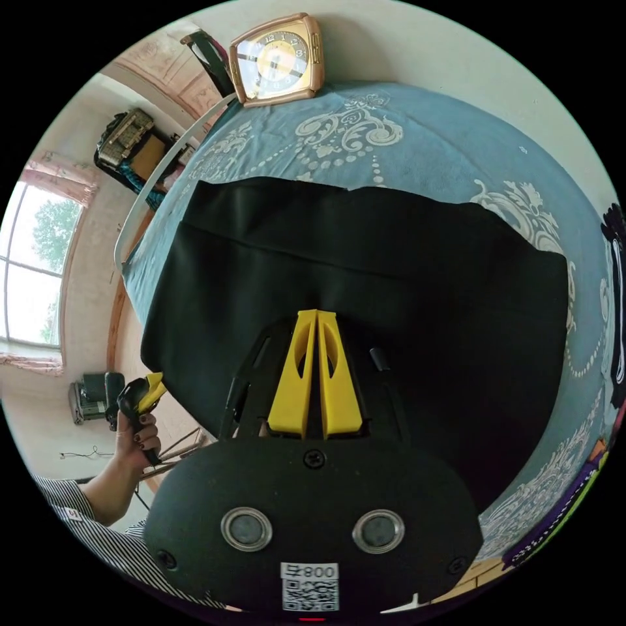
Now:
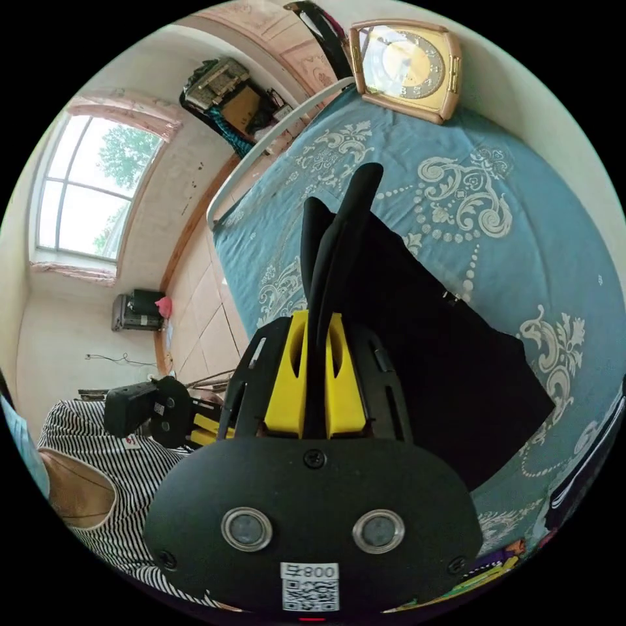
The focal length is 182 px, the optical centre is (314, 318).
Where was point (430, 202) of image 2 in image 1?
[311, 146]
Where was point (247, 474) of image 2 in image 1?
on the gripper
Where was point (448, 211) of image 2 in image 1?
[332, 145]
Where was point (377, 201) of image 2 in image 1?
[260, 168]
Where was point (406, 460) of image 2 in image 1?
on the gripper
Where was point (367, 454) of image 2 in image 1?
on the gripper
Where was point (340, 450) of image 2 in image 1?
on the gripper
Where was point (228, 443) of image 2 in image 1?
on the gripper
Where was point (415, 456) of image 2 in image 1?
on the gripper
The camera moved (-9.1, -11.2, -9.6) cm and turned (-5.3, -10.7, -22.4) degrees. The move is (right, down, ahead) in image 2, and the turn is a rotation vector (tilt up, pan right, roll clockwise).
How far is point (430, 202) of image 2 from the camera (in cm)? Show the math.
Match in image 1: (311, 146)
Lens distortion: too large to triangulate
Depth ≈ 38.0 cm
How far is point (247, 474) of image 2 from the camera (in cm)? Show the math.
Match in image 1: it moves with the camera, so can't triangulate
Depth ≈ 4.0 cm
